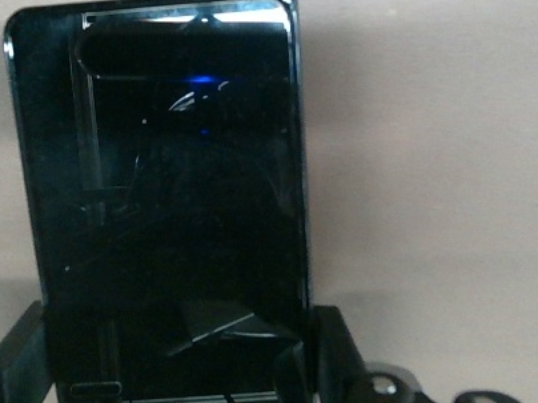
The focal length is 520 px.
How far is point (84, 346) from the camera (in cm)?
13.3
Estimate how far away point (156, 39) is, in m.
0.115
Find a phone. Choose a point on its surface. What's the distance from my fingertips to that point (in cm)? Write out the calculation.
Where the fingertips would meet: at (190, 323), depth: about 16.4 cm
Phone: at (157, 107), depth: about 11.9 cm
Ahead = object depth - fingertip depth = 11.9 - 16.4 = -4.5 cm
Right of the fingertips: about -0.5 cm
Down from the fingertips: about -6.7 cm
Straight-line distance = sqrt(ahead^2 + right^2 + down^2) = sqrt((-4.5)^2 + (-0.5)^2 + (-6.7)^2) = 8.1 cm
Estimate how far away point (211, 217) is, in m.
0.125
